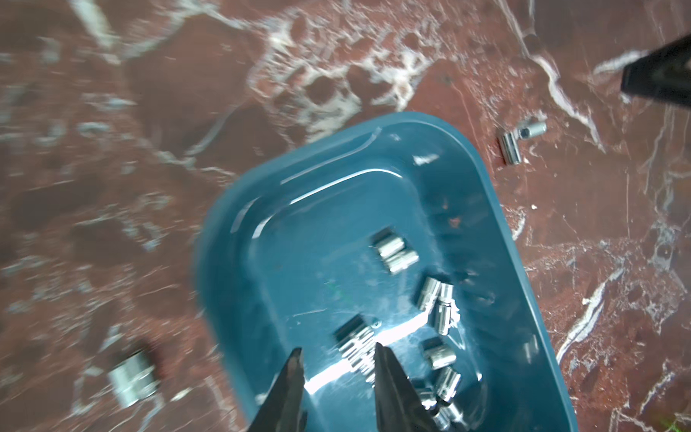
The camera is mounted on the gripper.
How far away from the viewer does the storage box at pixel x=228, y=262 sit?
~15.0 cm
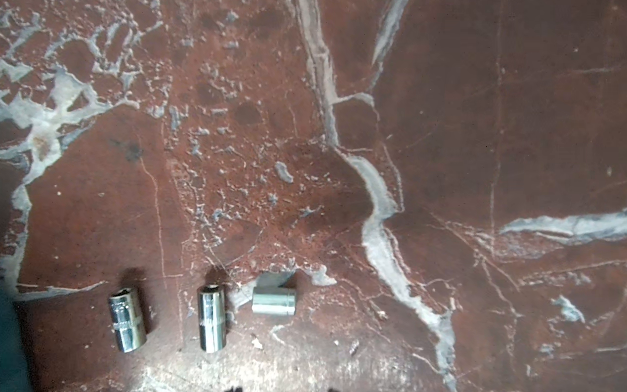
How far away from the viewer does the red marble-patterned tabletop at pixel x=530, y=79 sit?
~14.4 cm
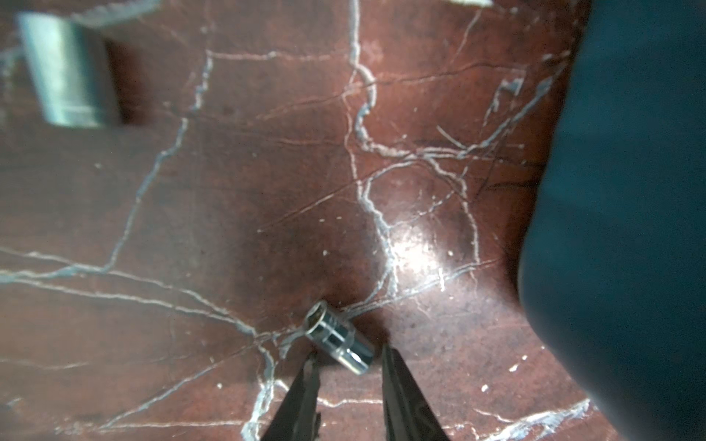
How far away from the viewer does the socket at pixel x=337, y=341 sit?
~8.6 cm
